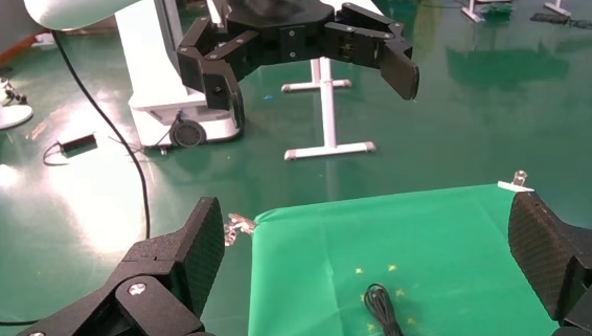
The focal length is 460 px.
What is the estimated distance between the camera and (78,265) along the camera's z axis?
1.416m

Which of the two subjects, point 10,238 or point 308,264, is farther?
point 10,238

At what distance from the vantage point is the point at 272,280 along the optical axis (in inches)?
31.54

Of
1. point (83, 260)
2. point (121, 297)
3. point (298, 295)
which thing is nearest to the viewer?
point (121, 297)

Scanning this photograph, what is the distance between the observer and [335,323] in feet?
2.320

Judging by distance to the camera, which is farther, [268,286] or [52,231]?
[52,231]

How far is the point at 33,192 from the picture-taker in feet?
5.837

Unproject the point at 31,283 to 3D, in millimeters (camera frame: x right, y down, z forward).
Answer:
(-755, 332, 1361)

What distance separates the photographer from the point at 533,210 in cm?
12.7

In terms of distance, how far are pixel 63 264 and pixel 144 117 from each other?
2.538 feet

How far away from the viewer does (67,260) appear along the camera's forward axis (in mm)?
1439

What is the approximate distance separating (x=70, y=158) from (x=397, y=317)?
5.584ft

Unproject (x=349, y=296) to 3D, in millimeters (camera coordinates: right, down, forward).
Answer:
(91, 216, 752)

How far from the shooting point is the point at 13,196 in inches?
69.72

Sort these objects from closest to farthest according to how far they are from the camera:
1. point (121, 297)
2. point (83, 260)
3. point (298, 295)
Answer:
point (121, 297) < point (298, 295) < point (83, 260)

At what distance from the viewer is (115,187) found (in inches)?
69.66

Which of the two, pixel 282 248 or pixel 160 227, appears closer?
pixel 282 248

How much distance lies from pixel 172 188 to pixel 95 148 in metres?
0.544

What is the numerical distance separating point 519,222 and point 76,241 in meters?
1.594

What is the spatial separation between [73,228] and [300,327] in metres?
1.144

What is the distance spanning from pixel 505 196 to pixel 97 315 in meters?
0.992

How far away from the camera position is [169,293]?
0.100 meters

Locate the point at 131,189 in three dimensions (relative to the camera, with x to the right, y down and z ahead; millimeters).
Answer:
(-608, 83, 1752)
